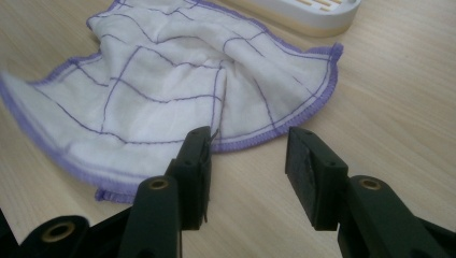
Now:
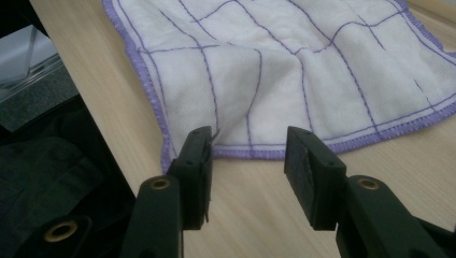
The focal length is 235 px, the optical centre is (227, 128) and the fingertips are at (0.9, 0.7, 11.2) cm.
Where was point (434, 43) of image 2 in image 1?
[294, 50]
